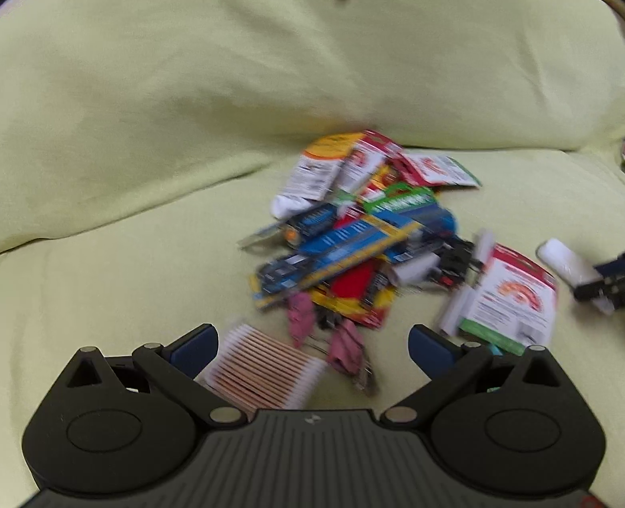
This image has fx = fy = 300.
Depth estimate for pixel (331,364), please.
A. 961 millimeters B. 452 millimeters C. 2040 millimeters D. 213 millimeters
D.
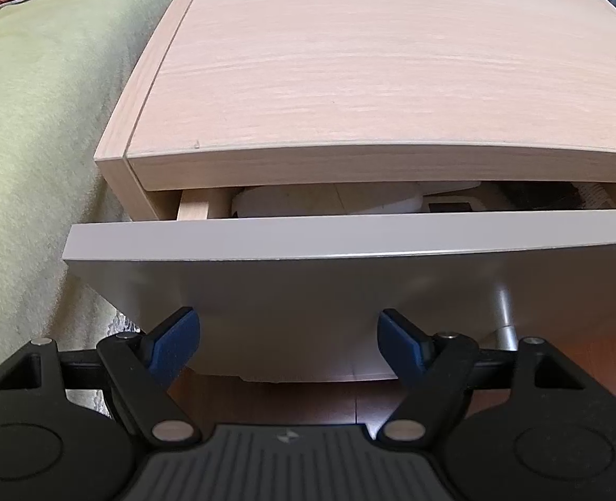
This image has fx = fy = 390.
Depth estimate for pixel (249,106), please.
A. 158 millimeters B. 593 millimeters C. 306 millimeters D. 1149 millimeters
A.
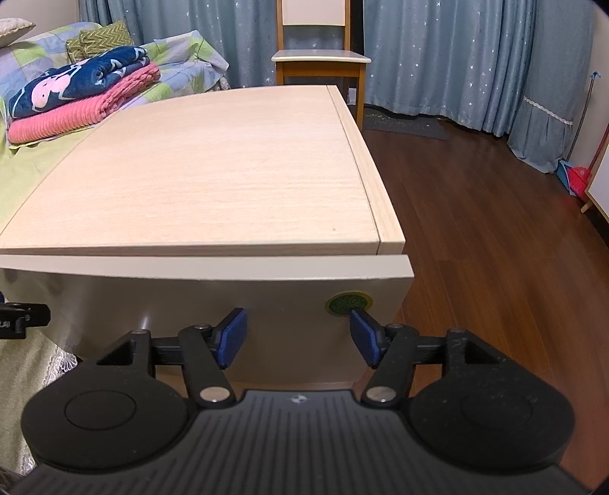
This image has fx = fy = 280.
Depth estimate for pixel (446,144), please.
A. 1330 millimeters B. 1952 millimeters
A.
